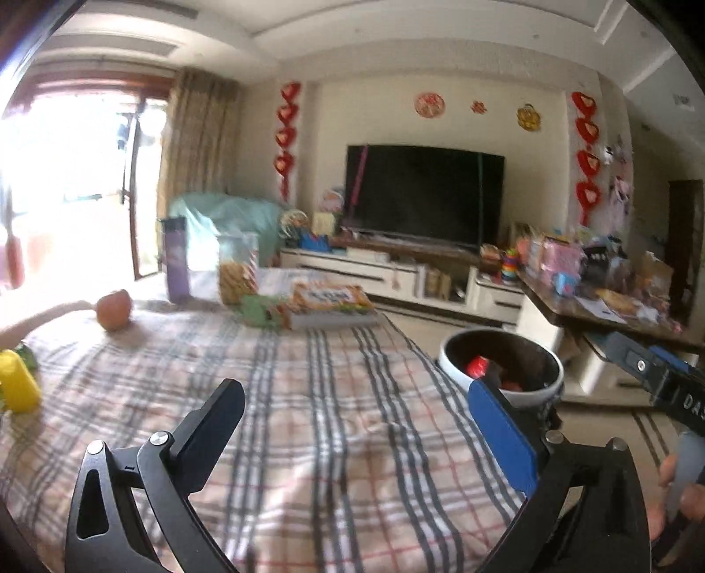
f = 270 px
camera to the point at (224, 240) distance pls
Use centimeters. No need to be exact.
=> 53 centimeters
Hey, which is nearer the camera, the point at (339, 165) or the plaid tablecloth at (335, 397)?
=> the plaid tablecloth at (335, 397)
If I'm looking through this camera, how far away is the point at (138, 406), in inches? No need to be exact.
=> 9 inches
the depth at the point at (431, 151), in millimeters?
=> 1688 millimeters
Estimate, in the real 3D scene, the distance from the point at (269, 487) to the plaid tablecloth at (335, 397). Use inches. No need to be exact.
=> 6 inches
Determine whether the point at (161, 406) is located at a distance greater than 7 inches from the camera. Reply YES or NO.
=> YES
